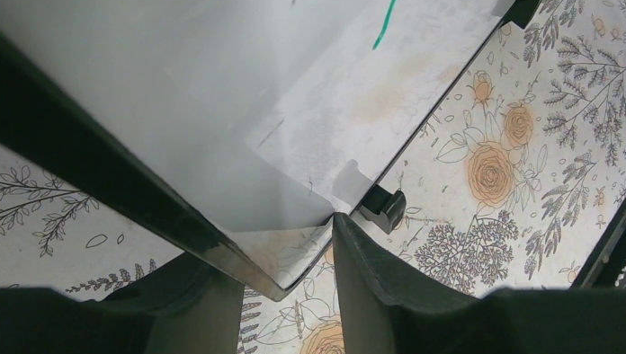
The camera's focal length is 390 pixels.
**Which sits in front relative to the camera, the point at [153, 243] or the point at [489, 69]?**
point at [153, 243]

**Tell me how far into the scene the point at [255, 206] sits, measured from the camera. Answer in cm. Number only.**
8.7

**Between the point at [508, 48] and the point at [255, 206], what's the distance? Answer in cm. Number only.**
24.0

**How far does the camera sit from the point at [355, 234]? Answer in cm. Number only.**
11.8

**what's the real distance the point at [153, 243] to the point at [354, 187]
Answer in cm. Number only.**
9.1

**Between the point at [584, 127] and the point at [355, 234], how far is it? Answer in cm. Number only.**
25.6

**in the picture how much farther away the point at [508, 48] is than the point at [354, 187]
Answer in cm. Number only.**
10.7

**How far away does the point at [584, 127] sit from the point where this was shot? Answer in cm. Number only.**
28.7

